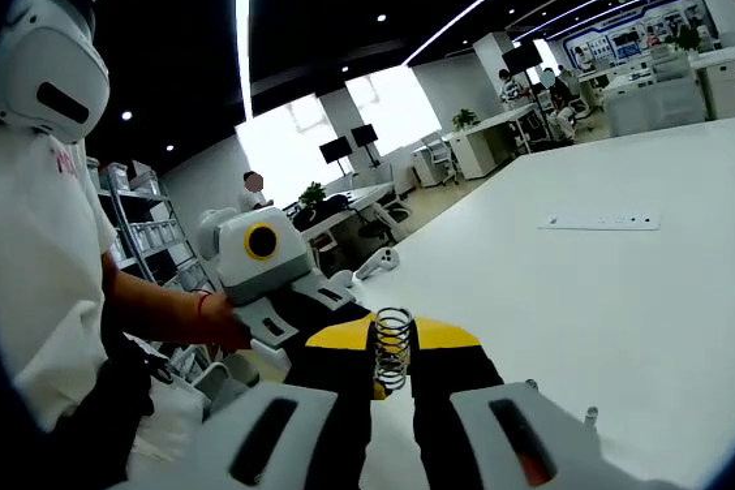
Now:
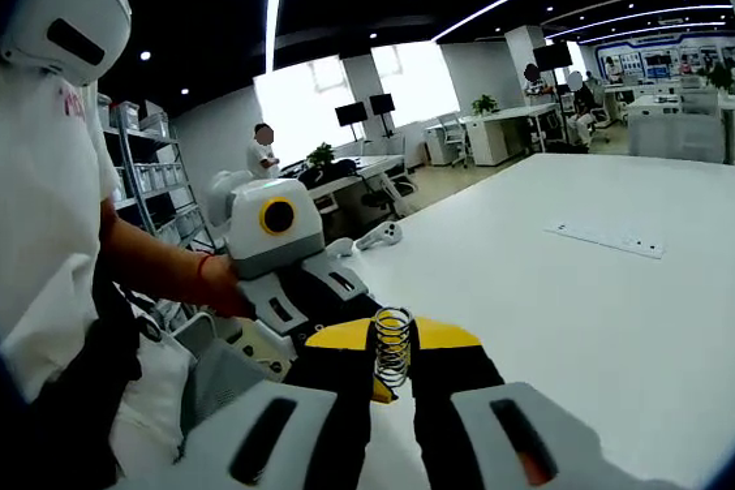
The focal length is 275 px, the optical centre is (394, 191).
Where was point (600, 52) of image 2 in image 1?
[568, 44]
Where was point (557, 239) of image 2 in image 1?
[551, 233]
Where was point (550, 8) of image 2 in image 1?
[512, 10]
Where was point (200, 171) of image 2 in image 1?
[193, 221]
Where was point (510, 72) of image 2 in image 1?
[484, 82]
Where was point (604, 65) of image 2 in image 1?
[574, 56]
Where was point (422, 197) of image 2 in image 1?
[417, 219]
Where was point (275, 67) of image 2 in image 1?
[254, 113]
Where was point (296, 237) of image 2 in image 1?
[282, 260]
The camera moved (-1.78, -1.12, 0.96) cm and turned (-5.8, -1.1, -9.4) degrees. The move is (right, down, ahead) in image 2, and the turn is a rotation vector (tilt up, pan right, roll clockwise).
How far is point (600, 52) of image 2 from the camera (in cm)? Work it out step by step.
In image 1: (568, 44)
Lens distortion: too large to triangulate
Depth by eye ≈ 512.7 cm
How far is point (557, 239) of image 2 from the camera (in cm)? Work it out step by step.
In image 1: (551, 233)
Lens distortion: too large to triangulate
Depth by eye ≈ 50.6 cm
